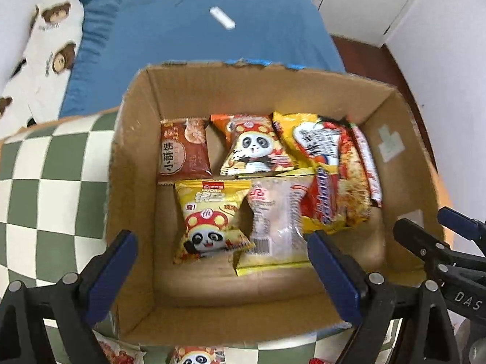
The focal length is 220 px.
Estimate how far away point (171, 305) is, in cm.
21.2
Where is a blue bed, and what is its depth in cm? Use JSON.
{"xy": [202, 41], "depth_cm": 79.5}
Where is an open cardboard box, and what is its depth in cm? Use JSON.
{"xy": [133, 154], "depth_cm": 20.3}
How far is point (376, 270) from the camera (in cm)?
23.4
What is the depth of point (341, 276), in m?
0.071
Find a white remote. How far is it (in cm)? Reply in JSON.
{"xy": [222, 17], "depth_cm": 83.9}
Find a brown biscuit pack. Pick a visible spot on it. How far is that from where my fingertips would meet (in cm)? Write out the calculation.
Where the fingertips would meet: at (221, 225), depth: about 13.1 cm
Brown biscuit pack: at (184, 150), depth: about 26.9 cm
Forward = object depth - fingertip depth = 26.9 - 13.1 = 13.8 cm
Right of the fingertips: about -4.6 cm
Down from the fingertips: about -5.5 cm
Straight-line distance = sqrt(forward^2 + right^2 + down^2) = sqrt(13.8^2 + (-4.6)^2 + (-5.5)^2) = 15.6 cm
